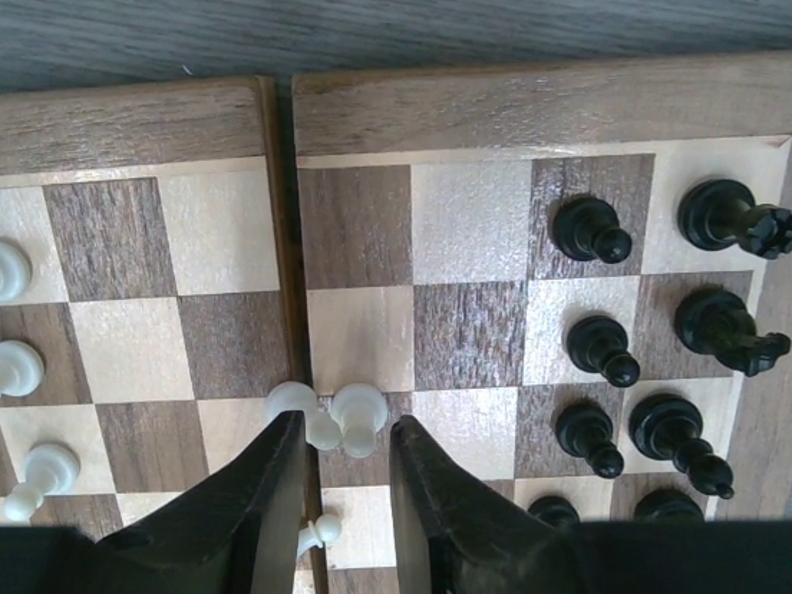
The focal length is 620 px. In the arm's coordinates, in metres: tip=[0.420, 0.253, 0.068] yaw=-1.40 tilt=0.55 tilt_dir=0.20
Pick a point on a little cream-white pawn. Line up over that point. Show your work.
Little cream-white pawn: pixel (289, 395)
Spot straight below the gripper: (345, 388)
Error right in the image ≈ -0.015 m
Error up in the image ≈ -0.001 m
Image right, in the arm's axes = (cos(yaw), sin(yaw)) = (cos(-1.40), sin(-1.40)) = (0.170, -0.985)
Image up, in the arm's axes = (-sin(yaw), cos(yaw)) = (0.985, 0.170)
Move = error right · image right + error up · image up = -0.015 · (0.170, -0.985) + (-0.001) · (0.985, 0.170) = (-0.004, 0.015) m
Goal = tip + move = (0.420, 0.253) + (-0.004, 0.015) = (0.416, 0.268) m
Distance to move = √((-0.004)² + 0.015²) = 0.016 m
Lined up before the move (within 0.02 m)? 0.016 < 0.02, so yes
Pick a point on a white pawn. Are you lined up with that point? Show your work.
White pawn: pixel (15, 369)
Spot straight below the gripper: (345, 388)
Error right in the image ≈ -0.089 m
Error up in the image ≈ 0.006 m
Image right, in the arm's axes = (cos(yaw), sin(yaw)) = (cos(-1.40), sin(-1.40)) = (0.170, -0.985)
Image up, in the arm's axes = (-sin(yaw), cos(yaw)) = (0.985, 0.170)
Move = error right · image right + error up · image up = -0.089 · (0.170, -0.985) + 0.006 · (0.985, 0.170) = (-0.009, 0.089) m
Goal = tip + move = (0.420, 0.253) + (-0.009, 0.089) = (0.411, 0.342) m
Distance to move = √((-0.009)² + 0.089²) = 0.089 m
Lined up (within 0.02 m)? 0.089 ≥ 0.02, so no
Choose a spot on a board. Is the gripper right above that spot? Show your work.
Board: pixel (445, 154)
Spot straight below the gripper: (345, 388)
Error right in the image ≈ 0.025 m
Error up in the image ≈ 0.062 m
Image right, in the arm's axes = (cos(yaw), sin(yaw)) = (cos(-1.40), sin(-1.40)) = (0.170, -0.985)
Image up, in the arm's axes = (-sin(yaw), cos(yaw)) = (0.985, 0.170)
Move = error right · image right + error up · image up = 0.025 · (0.170, -0.985) + 0.062 · (0.985, 0.170) = (0.065, -0.014) m
Goal = tip + move = (0.420, 0.253) + (0.065, -0.014) = (0.485, 0.239) m
Distance to move = √(0.065² + (-0.014)²) = 0.066 m
Lined up (within 0.02 m)? 0.066 ≥ 0.02, so no
